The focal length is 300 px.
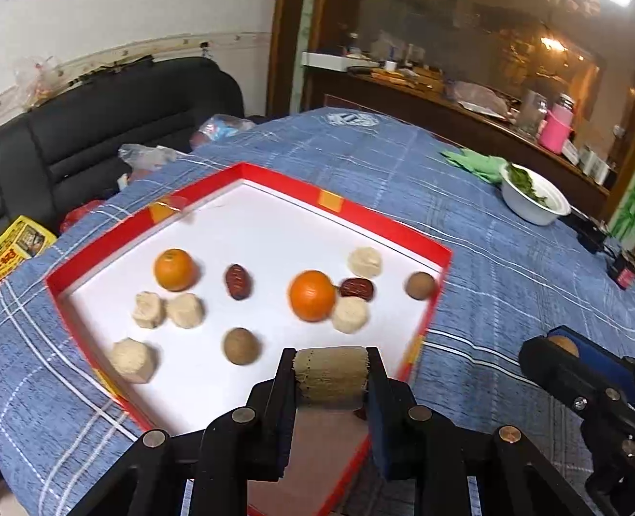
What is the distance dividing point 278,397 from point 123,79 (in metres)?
1.259

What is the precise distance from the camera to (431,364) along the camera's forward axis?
0.654 ft

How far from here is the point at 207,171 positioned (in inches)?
14.59

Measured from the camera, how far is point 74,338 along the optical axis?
13.8 cm

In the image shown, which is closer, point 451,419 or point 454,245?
point 451,419

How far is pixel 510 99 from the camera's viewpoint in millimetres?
784

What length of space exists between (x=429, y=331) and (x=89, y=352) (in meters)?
0.255

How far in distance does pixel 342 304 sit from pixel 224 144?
36.0 cm

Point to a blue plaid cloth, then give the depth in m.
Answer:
(515, 278), 0.294 m

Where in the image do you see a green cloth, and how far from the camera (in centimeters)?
[476,164], 53.8 centimeters

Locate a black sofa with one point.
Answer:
[81, 133]

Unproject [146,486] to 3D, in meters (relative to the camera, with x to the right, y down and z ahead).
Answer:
(-0.040, 0.051, 0.045)

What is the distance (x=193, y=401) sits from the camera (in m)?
0.154

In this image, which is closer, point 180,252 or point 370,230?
point 180,252

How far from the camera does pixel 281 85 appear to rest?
1295mm

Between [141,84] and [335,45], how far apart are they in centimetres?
81.1

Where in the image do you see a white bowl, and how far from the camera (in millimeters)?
(534, 205), 379 millimeters

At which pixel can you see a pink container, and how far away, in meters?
(556,130), 0.587 meters

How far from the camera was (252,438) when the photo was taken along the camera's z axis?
0.070m

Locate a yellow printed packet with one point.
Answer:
(13,251)

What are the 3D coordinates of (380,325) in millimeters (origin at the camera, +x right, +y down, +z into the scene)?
(48, 51, 219)

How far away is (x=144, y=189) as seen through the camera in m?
0.320

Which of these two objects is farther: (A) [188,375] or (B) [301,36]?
(B) [301,36]
